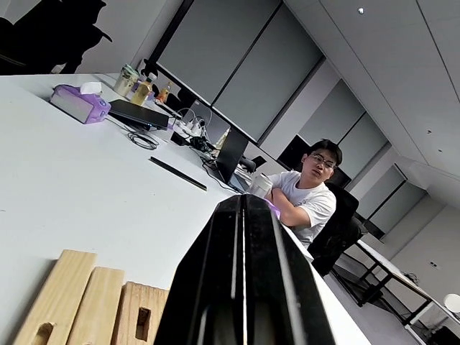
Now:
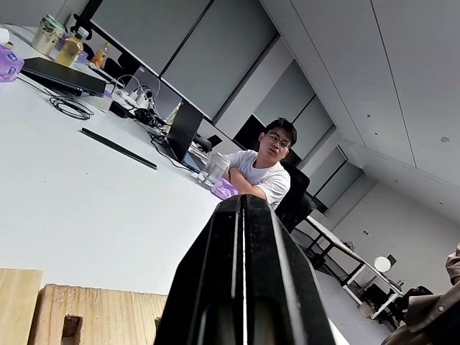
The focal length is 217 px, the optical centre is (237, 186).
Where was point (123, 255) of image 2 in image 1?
hidden
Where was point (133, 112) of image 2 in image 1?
[189, 140]
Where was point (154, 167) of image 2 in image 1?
[205, 189]
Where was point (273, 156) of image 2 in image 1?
[317, 177]
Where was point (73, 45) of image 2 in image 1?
[145, 87]
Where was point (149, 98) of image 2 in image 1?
[202, 127]
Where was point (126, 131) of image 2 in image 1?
[183, 157]
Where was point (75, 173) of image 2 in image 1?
[145, 194]
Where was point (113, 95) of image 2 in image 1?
[174, 127]
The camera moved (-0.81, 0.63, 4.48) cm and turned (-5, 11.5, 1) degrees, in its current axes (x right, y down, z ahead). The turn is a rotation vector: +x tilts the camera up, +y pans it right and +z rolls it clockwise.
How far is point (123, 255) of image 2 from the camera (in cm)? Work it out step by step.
Same point in image 1: hidden, so can't triangulate
Depth ≈ 32.2 cm
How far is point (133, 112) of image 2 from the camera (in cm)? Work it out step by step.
Same point in image 1: (189, 140)
Lens distortion: small
With the camera's turn undone = (189, 140) rotated by (5, -11.5, -1) degrees = (138, 117)
Shift in x = 138 − 133 = 5 px, too small to triangulate
Depth ≈ 111.9 cm
